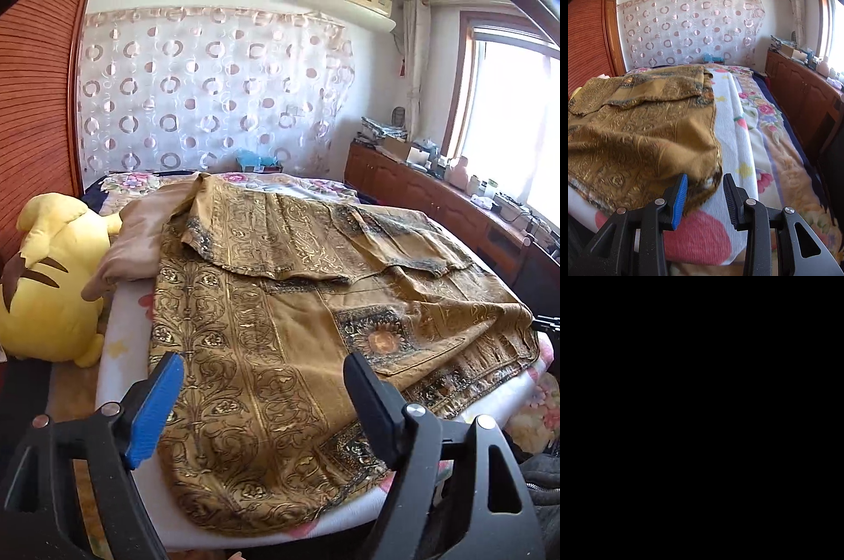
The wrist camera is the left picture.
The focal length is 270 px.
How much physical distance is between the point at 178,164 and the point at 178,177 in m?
0.717

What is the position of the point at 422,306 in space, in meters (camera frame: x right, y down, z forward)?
(0.166, 0.029, 0.277)

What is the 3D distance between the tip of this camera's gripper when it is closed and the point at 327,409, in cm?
7.5

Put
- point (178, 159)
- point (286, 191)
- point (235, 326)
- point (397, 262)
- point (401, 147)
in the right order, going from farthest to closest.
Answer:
point (178, 159), point (401, 147), point (286, 191), point (397, 262), point (235, 326)

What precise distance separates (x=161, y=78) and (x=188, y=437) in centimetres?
211.7

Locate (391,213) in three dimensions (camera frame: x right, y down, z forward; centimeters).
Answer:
(22.5, -13.4, 49.3)

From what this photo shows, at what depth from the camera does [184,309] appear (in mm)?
227

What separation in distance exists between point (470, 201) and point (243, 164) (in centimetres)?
157.8

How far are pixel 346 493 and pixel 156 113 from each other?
7.078 ft

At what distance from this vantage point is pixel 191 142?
1755mm

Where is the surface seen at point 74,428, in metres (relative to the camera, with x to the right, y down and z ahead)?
(-0.064, 0.046, 0.055)

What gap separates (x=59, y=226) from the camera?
1.171 feet

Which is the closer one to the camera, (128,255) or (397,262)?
(128,255)

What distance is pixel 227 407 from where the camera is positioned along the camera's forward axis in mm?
162

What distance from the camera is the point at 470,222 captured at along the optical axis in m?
1.187

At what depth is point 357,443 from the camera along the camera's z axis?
14.7 cm

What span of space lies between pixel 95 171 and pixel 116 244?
78.83 inches

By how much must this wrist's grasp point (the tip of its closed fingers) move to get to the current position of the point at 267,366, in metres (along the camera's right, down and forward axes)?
(0.000, 0.026, 0.067)

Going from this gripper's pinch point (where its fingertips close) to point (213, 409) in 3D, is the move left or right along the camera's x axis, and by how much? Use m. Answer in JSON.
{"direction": "left", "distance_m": 0.034}

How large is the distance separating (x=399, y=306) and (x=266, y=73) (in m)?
2.063

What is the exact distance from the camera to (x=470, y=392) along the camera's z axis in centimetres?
19.5

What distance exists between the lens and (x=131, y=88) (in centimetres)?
131.8

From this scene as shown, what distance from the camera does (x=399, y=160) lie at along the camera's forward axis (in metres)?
1.651

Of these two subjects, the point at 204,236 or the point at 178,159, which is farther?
the point at 178,159

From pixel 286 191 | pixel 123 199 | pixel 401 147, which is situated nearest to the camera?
pixel 123 199

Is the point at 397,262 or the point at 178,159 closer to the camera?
the point at 397,262

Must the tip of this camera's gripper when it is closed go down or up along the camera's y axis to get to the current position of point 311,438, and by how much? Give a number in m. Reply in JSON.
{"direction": "down", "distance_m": 0.061}
